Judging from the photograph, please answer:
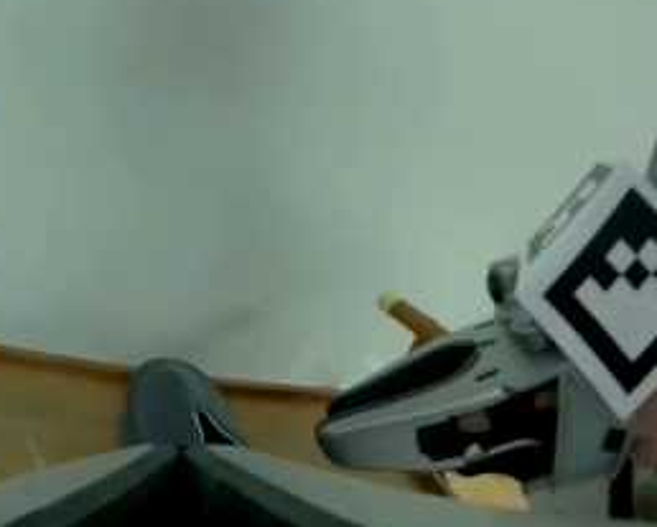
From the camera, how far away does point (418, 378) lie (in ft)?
0.778

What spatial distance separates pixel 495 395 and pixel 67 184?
0.446m

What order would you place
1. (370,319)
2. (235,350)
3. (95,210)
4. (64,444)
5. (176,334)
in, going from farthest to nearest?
(370,319) > (235,350) > (176,334) > (95,210) > (64,444)

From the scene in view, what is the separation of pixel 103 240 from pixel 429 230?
52.3 cm

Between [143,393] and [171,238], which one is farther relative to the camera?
[171,238]

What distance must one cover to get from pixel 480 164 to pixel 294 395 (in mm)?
502

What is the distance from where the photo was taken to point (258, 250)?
536mm

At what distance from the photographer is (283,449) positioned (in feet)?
1.239

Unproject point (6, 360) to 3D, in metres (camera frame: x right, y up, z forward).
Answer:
(-0.305, -0.103, 0.278)

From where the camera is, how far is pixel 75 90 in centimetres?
33.6

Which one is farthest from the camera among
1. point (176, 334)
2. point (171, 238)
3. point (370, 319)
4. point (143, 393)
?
point (370, 319)

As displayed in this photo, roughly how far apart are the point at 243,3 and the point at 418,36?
0.266 m

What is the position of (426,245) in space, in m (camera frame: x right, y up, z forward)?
(0.170, 0.030, 0.701)

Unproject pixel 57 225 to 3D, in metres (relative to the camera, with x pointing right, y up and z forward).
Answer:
(-0.319, 0.047, 0.377)

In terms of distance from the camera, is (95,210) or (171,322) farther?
(171,322)

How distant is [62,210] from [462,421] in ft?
1.452

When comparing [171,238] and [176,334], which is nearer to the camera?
[171,238]

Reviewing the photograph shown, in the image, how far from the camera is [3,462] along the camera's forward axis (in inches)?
7.78

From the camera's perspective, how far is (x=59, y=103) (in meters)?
0.331

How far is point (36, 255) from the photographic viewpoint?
0.375m

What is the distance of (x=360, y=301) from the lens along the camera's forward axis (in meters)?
0.673

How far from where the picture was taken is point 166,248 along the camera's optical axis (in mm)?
465

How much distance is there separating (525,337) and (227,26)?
428 millimetres
